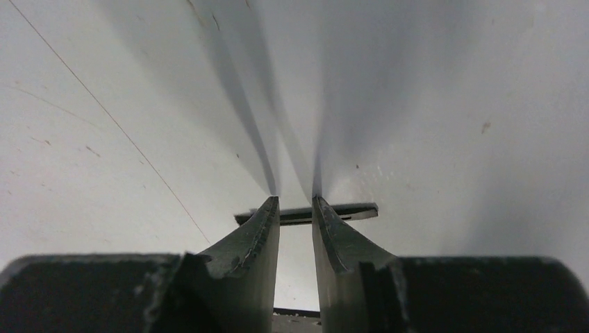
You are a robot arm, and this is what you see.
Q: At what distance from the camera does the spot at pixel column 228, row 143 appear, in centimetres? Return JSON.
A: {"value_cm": 13.3}
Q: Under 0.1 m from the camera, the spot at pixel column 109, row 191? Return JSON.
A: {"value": false}
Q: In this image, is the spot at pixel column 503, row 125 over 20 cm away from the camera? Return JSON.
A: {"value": false}
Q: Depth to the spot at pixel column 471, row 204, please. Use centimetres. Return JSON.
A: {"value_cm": 13.0}
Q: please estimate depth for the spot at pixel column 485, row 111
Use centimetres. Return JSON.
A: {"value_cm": 10.0}
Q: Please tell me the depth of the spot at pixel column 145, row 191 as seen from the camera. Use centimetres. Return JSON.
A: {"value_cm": 17.3}
